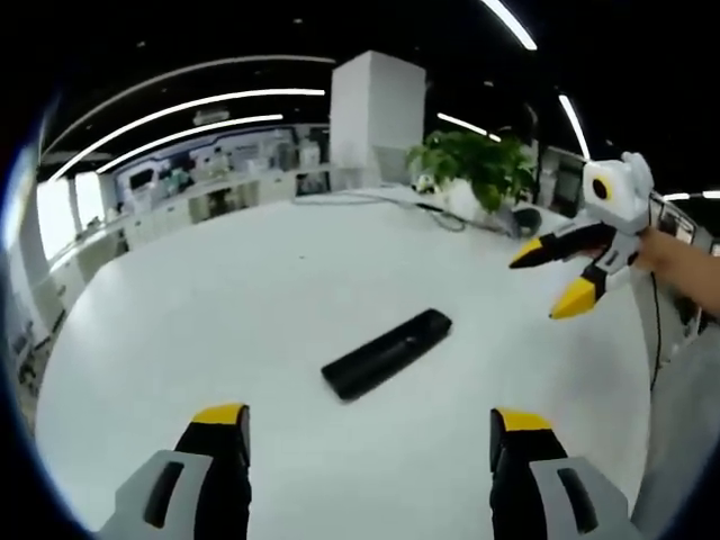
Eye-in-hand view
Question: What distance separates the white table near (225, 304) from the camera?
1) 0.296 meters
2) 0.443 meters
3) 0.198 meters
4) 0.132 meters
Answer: 1

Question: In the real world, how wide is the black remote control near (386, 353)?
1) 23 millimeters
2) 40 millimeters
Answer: 2

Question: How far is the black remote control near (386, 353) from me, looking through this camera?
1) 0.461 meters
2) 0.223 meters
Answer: 2

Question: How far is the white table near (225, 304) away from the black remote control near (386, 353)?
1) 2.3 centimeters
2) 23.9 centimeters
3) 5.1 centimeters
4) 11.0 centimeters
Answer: 2

